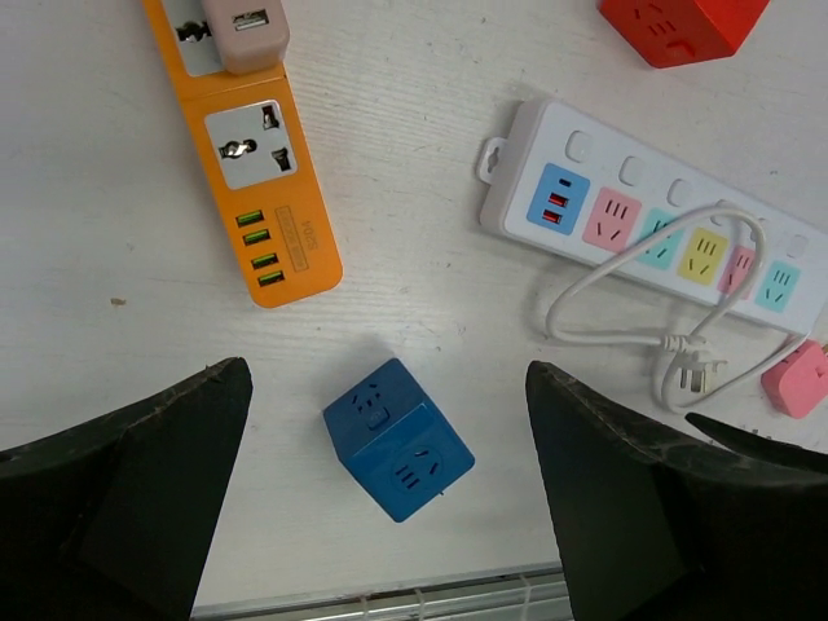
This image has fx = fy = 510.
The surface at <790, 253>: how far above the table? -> around 30 millimeters
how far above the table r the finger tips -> around 155 millimeters
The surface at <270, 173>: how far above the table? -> around 31 millimeters
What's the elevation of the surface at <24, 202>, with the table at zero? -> around 0 millimeters
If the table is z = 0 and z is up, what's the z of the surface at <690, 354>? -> around 36 millimeters
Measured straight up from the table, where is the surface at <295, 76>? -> around 0 millimeters
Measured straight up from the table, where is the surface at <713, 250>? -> around 30 millimeters
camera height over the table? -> around 286 millimeters
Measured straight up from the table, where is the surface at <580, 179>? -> around 31 millimeters
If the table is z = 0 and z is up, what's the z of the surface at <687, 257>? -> around 30 millimeters
